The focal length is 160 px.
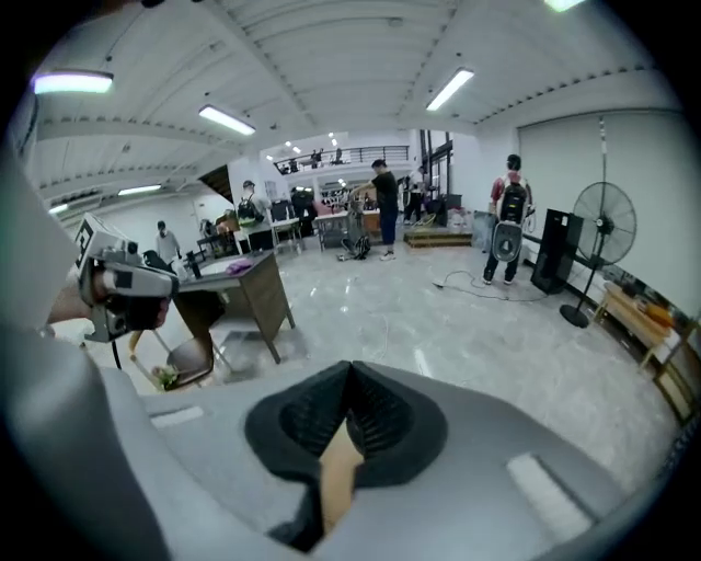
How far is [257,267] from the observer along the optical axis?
1.015 m

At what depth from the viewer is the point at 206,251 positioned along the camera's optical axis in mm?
4479

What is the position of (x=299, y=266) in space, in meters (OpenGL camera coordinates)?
(-0.955, 0.201, -3.111)

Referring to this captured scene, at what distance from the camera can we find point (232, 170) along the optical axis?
3540mm

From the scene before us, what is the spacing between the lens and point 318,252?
12.590 feet

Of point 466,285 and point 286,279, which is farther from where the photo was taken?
point 286,279

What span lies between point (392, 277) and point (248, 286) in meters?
1.876

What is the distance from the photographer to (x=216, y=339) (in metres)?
1.418

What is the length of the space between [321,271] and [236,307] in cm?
153.5

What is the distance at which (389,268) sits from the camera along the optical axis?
8.495 ft

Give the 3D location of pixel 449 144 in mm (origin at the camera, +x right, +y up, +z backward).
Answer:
(3531, 4670, -4301)

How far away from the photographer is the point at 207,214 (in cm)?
498.8

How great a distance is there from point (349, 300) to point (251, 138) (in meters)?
4.372

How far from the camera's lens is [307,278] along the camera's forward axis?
255.5 centimetres

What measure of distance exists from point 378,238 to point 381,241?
0.395ft

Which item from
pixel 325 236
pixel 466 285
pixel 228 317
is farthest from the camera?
pixel 325 236

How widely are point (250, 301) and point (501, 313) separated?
2203mm

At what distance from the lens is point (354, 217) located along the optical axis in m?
4.001

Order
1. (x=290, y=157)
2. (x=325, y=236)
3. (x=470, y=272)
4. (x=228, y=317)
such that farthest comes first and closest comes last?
(x=290, y=157)
(x=325, y=236)
(x=470, y=272)
(x=228, y=317)

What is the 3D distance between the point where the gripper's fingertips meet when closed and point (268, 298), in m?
1.178

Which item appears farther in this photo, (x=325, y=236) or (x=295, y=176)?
(x=295, y=176)

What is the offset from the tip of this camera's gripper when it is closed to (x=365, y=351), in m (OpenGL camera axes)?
(0.134, -0.522, -1.105)

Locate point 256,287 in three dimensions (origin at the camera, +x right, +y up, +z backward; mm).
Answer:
(-597, -68, -988)

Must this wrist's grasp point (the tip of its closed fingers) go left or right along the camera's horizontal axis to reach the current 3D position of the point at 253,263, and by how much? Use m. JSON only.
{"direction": "left", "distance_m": 0.598}

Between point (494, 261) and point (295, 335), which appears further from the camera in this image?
point (494, 261)

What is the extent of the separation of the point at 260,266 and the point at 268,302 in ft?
0.896

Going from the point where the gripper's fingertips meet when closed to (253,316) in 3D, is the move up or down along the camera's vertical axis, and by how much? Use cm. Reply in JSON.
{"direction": "down", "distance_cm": 19.2}
